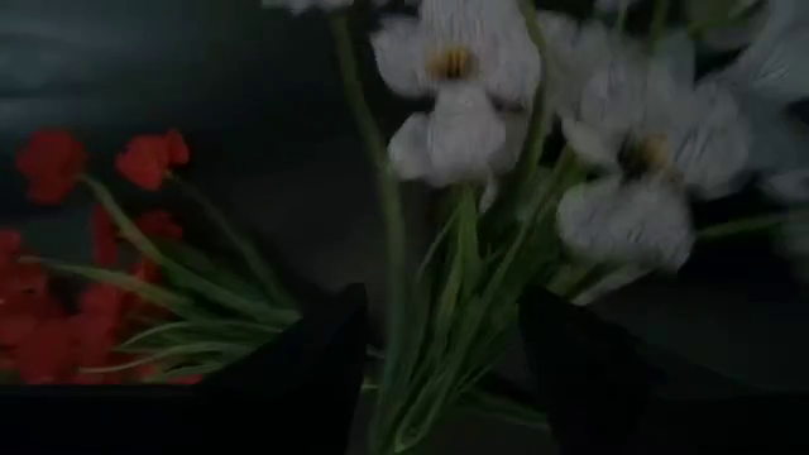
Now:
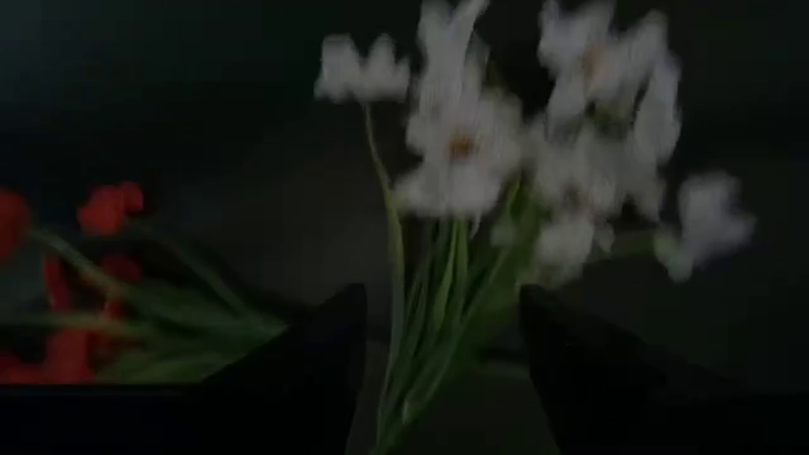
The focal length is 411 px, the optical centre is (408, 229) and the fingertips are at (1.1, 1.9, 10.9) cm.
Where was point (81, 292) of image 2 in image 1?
[124, 245]
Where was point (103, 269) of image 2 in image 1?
[140, 227]
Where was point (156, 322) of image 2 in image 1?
[188, 293]
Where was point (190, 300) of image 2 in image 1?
[223, 274]
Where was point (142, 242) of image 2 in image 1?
[185, 201]
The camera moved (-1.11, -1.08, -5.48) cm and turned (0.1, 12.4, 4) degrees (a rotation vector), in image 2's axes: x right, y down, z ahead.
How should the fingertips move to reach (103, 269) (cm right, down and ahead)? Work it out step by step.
Match in image 1: (140, 227)
Lens distortion: small
With the camera's turn undone = (140, 227) rotated by (-0.1, -12.4, -4) degrees = (-10, 253)
Disparity in x = -10 − 103 = -113 px
Pixels from centre = -10 − 408 = -418 px
Depth = (focal length × move right − pixels from centre × move ahead) ÷ disparity = (411 × (-1.11) − (-418) × (-5.48)) ÷ (-113) = (-456.21 − 2290.64) ÷ (-113) = -2746.85 ÷ (-113) = 24.3 cm
Right of the camera ≈ -18.3 cm
Down from the camera ≈ 2.4 cm
From the fingertips = (right, down, depth) − fingertips = (-18.3, 2.4, 24.3) − (1.1, 1.9, 10.9) = (-19.4, 0.5, 13.4) cm
Would the fingertips close on that exact spot? no
